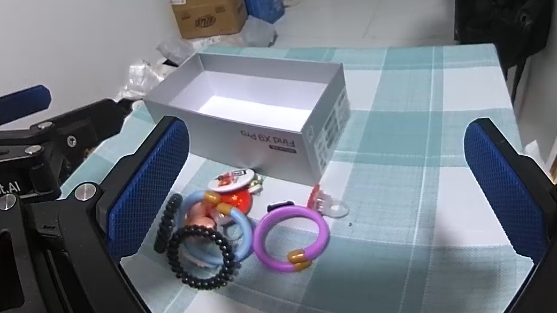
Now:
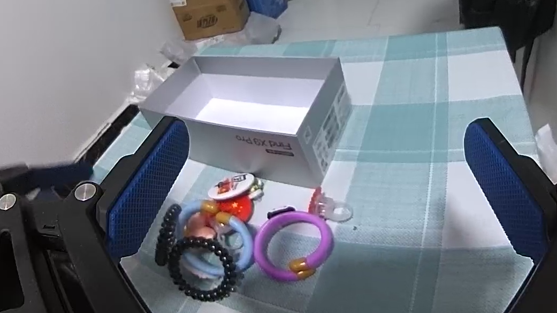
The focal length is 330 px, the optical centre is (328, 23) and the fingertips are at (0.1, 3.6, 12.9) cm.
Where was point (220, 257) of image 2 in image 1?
[220, 246]
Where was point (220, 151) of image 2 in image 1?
[222, 146]
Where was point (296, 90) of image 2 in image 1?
[299, 92]
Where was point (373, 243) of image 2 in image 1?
[368, 239]
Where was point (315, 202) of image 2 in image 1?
[314, 198]
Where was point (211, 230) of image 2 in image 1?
[210, 220]
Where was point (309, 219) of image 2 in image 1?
[307, 213]
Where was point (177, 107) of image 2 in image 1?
[180, 101]
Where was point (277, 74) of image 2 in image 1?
[279, 75]
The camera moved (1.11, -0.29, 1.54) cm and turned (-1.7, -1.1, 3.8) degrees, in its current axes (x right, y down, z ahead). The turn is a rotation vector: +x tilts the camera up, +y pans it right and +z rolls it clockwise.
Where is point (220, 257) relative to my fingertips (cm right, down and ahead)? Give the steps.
Match in image 1: (220, 246)
Lens distortion: too large to triangulate
Estimated depth ≈ 16.9 cm
Right of the camera ≈ -7.1 cm
Down from the camera ≈ 15.5 cm
Offset = (right, down, depth) - fingertips = (-7.1, 15.5, 16.9) - (0.1, 3.6, 12.9) = (-7.2, 11.9, 4.0) cm
If I closed now, would that point be between the fingertips? no
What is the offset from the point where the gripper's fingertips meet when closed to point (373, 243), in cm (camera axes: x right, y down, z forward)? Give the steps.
Match in image 1: (368, 239)
Lens distortion: too large to triangulate
Estimated depth ≈ 18.2 cm
Right of the camera ≈ 3.0 cm
Down from the camera ≈ 14.6 cm
Offset = (right, down, depth) - fingertips = (3.0, 14.6, 18.2) - (0.1, 3.6, 12.9) = (2.9, 11.0, 5.3) cm
If I closed now, would that point be between the fingertips? no
